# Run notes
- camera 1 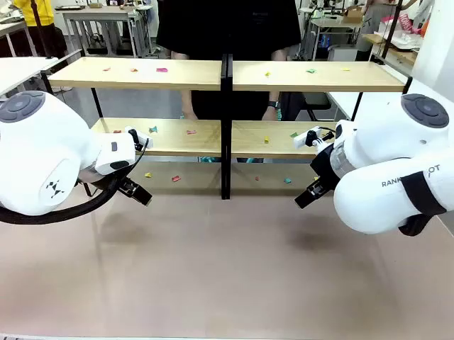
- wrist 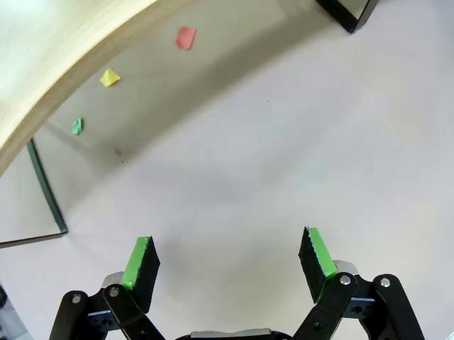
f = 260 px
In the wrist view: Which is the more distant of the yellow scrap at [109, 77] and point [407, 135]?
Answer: yellow scrap at [109, 77]
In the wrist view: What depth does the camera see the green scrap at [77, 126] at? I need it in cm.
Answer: 25.7
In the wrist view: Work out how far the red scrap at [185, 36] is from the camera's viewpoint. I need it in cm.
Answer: 25.0
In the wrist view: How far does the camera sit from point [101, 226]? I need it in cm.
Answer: 24.6
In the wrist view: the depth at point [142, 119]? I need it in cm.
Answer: 24.8
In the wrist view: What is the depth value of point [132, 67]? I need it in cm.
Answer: 25.4
